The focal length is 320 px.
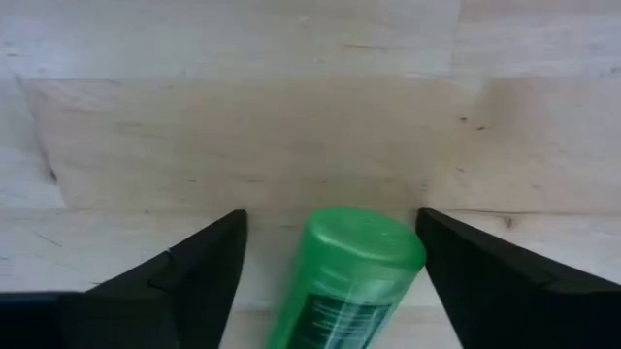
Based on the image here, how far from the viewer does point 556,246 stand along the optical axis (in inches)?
4.47

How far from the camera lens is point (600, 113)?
9.2cm

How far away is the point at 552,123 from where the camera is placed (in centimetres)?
9.3

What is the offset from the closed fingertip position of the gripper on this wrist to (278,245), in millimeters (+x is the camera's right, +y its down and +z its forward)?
(-21, 8, 5)

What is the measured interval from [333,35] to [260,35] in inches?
0.76

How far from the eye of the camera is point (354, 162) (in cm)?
9.9

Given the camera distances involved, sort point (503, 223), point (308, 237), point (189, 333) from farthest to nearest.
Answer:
point (503, 223)
point (308, 237)
point (189, 333)

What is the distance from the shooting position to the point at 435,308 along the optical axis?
0.420ft

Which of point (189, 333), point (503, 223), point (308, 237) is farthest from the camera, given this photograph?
point (503, 223)

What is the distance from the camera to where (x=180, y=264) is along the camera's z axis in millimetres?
67

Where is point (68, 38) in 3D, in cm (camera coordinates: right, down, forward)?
(-6.4, -3.6, 8.4)

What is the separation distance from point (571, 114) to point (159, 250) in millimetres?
142

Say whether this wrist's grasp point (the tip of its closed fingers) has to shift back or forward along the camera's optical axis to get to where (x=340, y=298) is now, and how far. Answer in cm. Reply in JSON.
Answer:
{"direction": "back", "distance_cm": 2.6}

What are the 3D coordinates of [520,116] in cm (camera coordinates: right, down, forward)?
(6.2, -1.6, 9.2)

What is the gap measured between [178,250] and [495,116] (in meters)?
0.09

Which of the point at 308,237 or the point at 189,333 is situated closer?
the point at 189,333

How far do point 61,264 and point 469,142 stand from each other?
0.15 meters

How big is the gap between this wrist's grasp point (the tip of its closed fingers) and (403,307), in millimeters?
50

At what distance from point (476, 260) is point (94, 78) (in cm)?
11.2

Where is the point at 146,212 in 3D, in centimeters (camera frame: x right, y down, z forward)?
(-5.6, 1.4, 10.8)

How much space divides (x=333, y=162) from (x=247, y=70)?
0.04 metres

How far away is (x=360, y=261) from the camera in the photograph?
0.262 feet

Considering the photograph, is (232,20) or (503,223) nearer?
(232,20)

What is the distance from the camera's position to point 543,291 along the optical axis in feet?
0.19

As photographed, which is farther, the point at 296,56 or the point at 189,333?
the point at 296,56

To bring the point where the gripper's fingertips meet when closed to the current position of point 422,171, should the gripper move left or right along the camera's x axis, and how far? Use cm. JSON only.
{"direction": "right", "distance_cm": 2.6}

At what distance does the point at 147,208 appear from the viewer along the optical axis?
10.8cm
